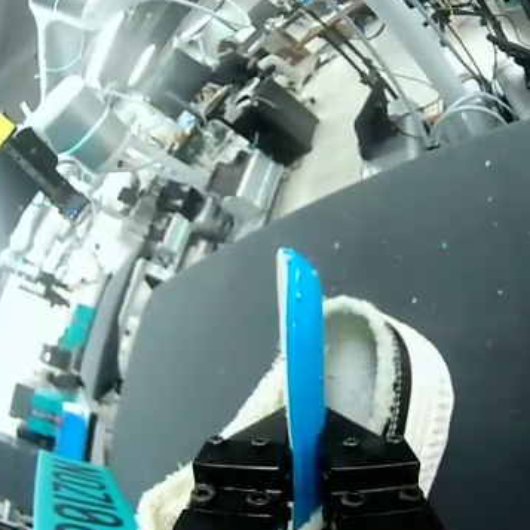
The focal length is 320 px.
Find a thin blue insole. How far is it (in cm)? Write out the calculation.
Position in the image: (297, 367)
Edges: (285, 389), (324, 387)
Span in the image = sqrt((324 - 285)^2 + (389 - 387)^2) = 39 px
True span: about 1.1 cm
Depth = focal length * true span / span in the image = 320 * 1.1 / 39 = 9.0 cm
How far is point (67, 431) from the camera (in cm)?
99.0
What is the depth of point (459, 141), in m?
0.185
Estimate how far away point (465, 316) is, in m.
0.143
